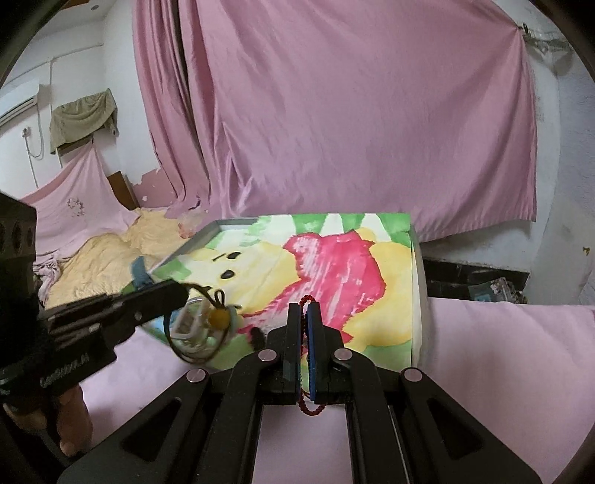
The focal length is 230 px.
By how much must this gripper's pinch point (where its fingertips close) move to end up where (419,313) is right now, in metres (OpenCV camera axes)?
(0.109, 0.021, 0.054)

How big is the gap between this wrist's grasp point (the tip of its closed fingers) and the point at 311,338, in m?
0.039

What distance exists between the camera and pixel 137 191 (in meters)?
1.960

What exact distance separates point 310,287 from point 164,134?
1722 mm

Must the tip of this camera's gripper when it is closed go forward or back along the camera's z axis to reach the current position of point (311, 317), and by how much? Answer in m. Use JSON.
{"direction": "back", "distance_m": 0.025}

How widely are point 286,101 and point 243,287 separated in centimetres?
82.2

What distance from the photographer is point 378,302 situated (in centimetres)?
22.8

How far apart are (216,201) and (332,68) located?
0.809m

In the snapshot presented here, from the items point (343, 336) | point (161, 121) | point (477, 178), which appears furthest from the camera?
point (161, 121)

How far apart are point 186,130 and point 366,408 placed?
1.518 m

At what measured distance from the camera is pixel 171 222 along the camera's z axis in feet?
4.884

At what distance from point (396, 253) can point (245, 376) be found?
25.4 centimetres

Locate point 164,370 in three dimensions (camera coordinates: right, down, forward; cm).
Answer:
(-14.5, 12.9, 19.2)

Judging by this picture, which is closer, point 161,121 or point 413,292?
point 413,292

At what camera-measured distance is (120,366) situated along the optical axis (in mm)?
192

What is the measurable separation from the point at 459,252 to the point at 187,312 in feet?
3.919

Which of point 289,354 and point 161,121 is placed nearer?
point 289,354

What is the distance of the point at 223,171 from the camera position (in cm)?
95.2

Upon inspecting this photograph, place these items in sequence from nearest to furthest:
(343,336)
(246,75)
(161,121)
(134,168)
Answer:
(343,336) < (246,75) < (161,121) < (134,168)

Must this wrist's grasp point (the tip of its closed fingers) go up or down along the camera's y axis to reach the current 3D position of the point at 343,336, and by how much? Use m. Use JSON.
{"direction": "down", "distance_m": 0.044}

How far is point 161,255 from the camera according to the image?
1100 millimetres

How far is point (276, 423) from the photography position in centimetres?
14.4

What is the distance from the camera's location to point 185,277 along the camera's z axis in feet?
1.060

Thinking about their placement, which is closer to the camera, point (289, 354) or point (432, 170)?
point (289, 354)

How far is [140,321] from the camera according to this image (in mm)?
104

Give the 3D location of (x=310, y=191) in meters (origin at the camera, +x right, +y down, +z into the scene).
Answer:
(0.047, -0.248, 0.922)

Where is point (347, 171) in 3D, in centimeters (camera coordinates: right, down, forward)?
(19.1, -31.6, 86.0)
